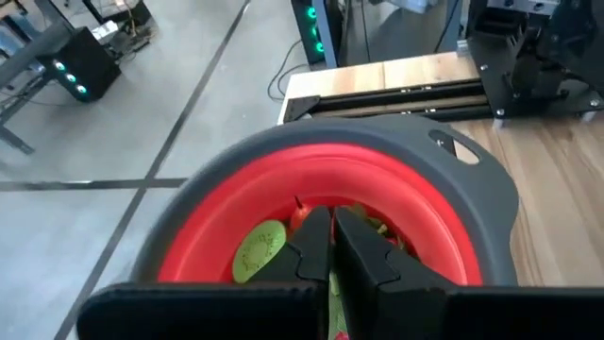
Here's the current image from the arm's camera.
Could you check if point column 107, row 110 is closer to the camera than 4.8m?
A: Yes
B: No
A
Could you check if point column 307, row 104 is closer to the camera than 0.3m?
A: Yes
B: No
B
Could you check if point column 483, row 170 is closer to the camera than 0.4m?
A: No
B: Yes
B
